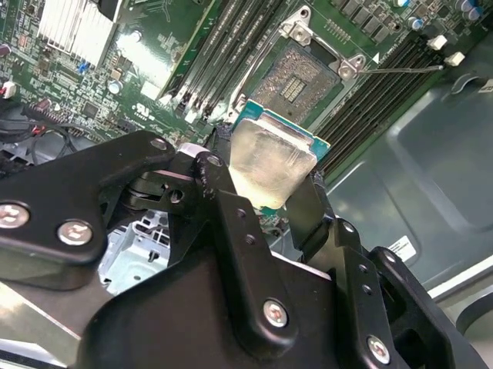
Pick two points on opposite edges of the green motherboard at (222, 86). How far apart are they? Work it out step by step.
Physical size ≈ 33.6 cm
Opposite edges: (18, 86), (430, 86)
Size in pixels = 430 - 18 = 412 px
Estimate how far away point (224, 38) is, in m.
0.224
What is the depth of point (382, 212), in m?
0.228
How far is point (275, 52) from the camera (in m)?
0.229
